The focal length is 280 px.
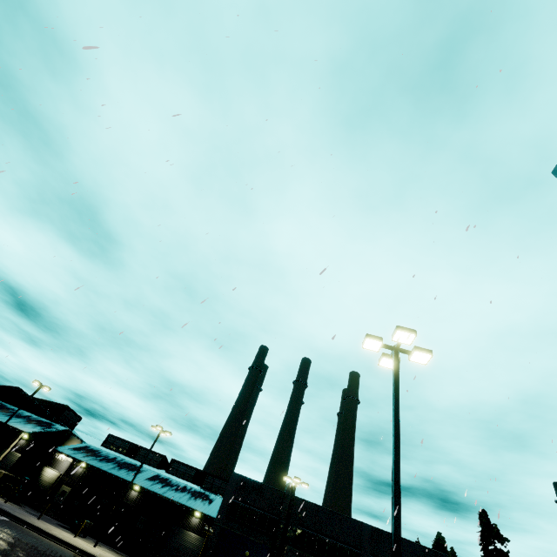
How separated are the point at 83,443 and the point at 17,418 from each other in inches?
391

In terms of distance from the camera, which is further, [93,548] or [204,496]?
[204,496]

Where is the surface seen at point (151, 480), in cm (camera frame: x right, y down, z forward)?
(-1687, 2695, 3709)

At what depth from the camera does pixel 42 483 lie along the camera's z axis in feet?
122

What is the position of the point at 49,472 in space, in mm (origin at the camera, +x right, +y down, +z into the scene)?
(-31239, 26378, 37938)

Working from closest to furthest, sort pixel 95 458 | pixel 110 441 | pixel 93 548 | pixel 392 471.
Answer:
pixel 392 471
pixel 93 548
pixel 95 458
pixel 110 441

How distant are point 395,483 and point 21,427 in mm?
45251

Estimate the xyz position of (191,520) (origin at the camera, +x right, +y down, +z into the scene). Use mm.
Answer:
(-11476, 32120, 36906)

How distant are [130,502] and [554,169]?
53.0 meters

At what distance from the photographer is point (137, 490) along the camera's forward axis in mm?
39062

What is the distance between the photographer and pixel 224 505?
106 feet

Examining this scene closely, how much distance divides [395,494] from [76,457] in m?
45.5

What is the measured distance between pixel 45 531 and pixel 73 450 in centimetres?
2104

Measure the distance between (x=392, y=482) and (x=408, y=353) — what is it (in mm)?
4437

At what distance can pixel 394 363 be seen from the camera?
10203 mm

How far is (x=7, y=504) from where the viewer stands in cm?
2581

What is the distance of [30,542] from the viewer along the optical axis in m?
17.4

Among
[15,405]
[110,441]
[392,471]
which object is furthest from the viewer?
[110,441]

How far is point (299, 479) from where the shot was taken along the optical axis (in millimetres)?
26938

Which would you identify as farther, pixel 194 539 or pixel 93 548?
pixel 194 539

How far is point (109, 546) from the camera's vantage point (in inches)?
1183

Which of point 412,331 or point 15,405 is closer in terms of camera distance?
point 412,331

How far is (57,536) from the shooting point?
2116cm
